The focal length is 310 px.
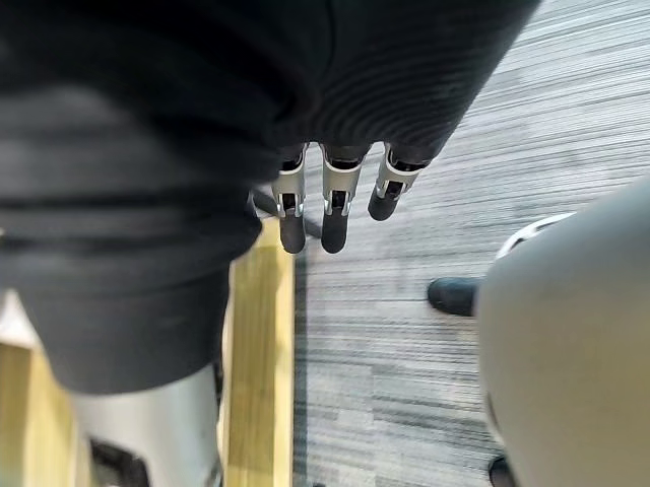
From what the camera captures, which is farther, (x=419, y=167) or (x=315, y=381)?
(x=315, y=381)

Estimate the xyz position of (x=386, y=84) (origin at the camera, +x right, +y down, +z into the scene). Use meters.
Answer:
(0.014, -0.035, 0.063)

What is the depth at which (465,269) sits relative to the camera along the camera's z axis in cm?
51.4

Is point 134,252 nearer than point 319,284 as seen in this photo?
Yes

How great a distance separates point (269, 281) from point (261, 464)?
12.30 inches

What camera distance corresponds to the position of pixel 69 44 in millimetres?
31

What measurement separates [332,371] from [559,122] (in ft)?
1.884

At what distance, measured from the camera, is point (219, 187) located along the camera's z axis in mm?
48

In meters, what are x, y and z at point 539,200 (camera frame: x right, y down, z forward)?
(0.351, -0.087, 0.480)

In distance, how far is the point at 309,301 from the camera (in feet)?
2.084

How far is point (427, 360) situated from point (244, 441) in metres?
0.351

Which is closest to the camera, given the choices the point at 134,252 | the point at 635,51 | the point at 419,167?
the point at 134,252

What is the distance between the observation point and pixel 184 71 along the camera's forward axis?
1.47 inches

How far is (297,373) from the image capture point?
62.8 centimetres

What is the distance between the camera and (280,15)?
4.1cm

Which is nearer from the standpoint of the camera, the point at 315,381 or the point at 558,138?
the point at 558,138

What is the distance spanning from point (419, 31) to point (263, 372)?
56.4 cm

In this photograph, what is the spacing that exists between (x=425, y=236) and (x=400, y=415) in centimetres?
31.7

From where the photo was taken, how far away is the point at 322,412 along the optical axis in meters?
0.594

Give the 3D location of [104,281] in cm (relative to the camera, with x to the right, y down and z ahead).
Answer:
(-3.1, 0.4, 4.5)

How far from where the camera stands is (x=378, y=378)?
1.824 feet

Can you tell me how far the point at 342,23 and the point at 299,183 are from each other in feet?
0.312

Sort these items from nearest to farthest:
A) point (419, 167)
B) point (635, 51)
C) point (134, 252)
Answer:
point (134, 252) → point (419, 167) → point (635, 51)
